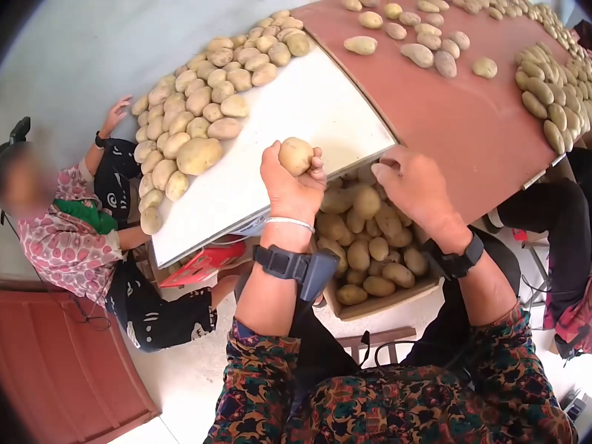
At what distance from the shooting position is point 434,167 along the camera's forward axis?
238 mm

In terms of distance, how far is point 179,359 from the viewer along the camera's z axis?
0.850 meters

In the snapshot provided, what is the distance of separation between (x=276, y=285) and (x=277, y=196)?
11.0 centimetres

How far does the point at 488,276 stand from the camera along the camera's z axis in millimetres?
193

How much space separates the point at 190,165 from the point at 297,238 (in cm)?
29.7

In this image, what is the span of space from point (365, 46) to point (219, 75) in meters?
0.346

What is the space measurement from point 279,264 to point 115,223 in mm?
767

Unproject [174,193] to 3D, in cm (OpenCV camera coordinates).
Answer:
(-26.7, -6.3, 44.4)

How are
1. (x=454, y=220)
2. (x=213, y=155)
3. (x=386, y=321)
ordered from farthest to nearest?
(x=386, y=321)
(x=213, y=155)
(x=454, y=220)

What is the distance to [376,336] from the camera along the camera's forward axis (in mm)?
655

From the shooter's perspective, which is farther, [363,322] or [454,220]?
[363,322]

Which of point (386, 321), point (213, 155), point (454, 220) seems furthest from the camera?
point (386, 321)

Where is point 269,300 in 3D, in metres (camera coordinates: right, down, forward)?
(-0.034, 0.096, 0.268)

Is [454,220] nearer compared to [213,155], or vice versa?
[454,220]

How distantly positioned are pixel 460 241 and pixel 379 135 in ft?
0.819

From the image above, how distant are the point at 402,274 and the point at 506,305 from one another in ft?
1.046

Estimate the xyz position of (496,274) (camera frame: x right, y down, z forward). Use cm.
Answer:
(24.5, 6.5, 19.1)

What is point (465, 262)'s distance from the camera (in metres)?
0.205

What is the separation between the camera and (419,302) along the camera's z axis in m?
0.661

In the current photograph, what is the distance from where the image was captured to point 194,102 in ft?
1.529

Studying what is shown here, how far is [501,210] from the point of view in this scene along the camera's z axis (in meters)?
0.468

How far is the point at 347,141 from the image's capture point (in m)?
0.392
